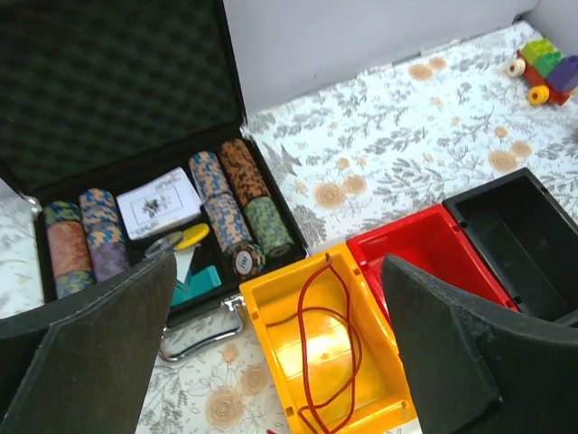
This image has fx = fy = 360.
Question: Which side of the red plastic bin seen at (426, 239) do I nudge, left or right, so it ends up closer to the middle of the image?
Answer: right

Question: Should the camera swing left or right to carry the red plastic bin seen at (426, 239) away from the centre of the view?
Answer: left

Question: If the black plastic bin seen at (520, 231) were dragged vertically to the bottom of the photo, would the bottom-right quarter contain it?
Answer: yes

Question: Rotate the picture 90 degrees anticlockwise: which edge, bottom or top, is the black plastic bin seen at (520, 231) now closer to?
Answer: top

